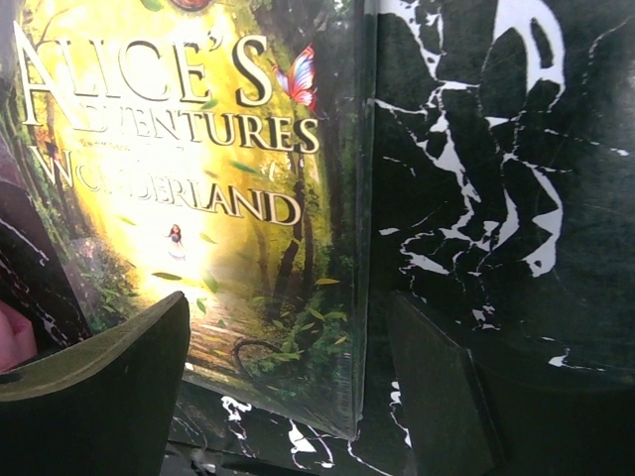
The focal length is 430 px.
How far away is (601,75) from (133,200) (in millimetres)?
147

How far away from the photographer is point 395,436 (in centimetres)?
19.8

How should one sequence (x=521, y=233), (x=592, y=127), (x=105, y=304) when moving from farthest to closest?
(x=105, y=304)
(x=521, y=233)
(x=592, y=127)

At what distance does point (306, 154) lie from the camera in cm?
12.4

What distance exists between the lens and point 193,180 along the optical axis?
0.14 metres

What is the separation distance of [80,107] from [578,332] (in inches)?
7.05

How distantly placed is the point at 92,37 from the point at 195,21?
1.53 inches

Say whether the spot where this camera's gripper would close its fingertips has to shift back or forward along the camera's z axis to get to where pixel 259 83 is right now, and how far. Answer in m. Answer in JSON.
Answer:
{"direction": "back", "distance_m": 0.031}

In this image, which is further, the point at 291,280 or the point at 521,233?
the point at 291,280

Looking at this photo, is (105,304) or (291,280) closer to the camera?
(291,280)

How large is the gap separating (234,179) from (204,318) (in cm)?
7.1

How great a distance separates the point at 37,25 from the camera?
13.5 centimetres

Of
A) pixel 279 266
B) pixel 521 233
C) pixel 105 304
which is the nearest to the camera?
pixel 521 233

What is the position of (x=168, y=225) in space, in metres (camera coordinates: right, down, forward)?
(-0.056, -0.005, 0.158)

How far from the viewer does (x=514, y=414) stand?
65 mm

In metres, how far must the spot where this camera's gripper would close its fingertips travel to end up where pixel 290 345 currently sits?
0.03

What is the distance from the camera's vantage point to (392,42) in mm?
111

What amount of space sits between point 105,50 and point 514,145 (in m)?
0.12

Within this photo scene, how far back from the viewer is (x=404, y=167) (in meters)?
0.13

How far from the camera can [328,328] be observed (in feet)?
0.52

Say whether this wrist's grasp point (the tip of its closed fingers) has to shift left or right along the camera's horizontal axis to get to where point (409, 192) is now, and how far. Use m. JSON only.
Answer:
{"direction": "right", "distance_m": 0.037}

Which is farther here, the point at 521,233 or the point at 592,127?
the point at 521,233

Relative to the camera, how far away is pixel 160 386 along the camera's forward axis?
11.0cm

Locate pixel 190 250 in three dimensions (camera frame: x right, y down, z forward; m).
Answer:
(-0.049, 0.005, 0.161)

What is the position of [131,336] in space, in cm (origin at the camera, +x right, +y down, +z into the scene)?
(-4.3, 2.3, 9.6)

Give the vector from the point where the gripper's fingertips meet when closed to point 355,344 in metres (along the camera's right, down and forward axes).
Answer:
(0.024, 0.019, 0.011)

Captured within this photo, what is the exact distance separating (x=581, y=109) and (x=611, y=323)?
6.6 centimetres
